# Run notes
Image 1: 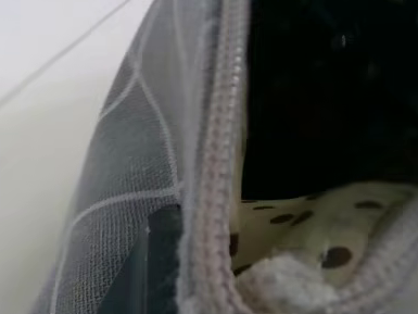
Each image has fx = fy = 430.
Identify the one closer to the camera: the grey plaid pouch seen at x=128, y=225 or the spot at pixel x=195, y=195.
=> spot at pixel x=195, y=195
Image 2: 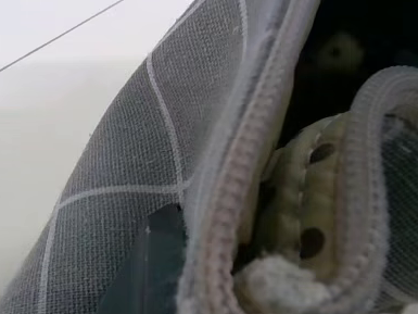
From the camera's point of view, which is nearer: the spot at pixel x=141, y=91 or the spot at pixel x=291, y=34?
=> spot at pixel x=291, y=34
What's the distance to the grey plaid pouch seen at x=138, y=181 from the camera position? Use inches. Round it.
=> 4
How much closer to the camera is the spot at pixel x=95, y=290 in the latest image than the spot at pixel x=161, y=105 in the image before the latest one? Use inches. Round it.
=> 1
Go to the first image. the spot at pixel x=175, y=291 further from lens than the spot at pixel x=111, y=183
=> nope
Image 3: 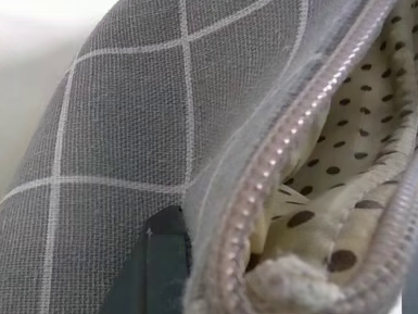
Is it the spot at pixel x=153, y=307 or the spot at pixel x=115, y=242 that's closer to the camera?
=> spot at pixel x=153, y=307
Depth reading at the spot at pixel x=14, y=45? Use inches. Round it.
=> 9
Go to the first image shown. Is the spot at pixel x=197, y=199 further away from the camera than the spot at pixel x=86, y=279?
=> nope
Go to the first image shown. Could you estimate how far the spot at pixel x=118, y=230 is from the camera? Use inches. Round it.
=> 4
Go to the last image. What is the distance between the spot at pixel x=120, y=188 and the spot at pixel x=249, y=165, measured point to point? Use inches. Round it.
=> 2
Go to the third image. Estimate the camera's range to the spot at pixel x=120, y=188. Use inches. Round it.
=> 4
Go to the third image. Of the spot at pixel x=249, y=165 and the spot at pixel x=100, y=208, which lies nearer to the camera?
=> spot at pixel x=249, y=165
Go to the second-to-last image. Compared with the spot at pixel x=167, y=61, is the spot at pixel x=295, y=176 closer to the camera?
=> yep
